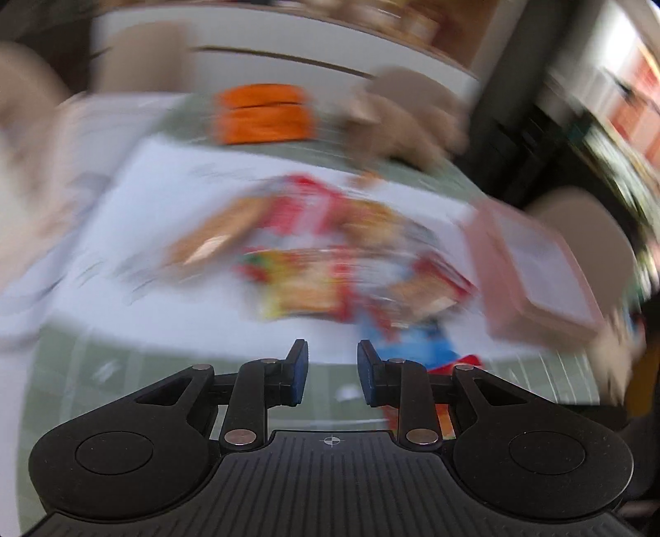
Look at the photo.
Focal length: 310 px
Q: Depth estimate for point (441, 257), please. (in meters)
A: 0.332 meters
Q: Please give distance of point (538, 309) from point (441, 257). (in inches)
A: 5.0 inches
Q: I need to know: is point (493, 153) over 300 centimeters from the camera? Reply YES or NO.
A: NO
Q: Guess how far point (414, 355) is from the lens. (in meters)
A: 0.242 meters
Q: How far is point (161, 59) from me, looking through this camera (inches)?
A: 29.3 inches
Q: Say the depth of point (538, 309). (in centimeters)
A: 27.1 centimeters
